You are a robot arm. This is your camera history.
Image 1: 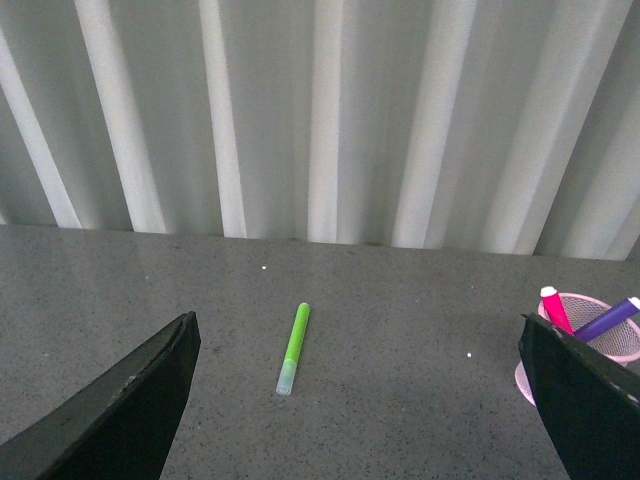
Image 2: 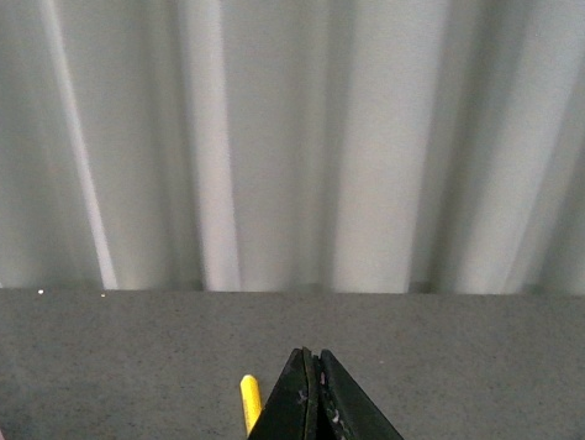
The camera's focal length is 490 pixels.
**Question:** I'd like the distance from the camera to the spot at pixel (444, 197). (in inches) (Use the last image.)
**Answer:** About 23.9in.

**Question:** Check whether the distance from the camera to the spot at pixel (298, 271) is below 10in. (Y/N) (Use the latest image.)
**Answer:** N.

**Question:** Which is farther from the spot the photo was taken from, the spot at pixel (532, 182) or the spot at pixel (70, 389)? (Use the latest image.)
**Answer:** The spot at pixel (532, 182).

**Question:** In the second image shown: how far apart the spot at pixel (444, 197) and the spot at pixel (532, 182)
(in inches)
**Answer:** About 3.8in.

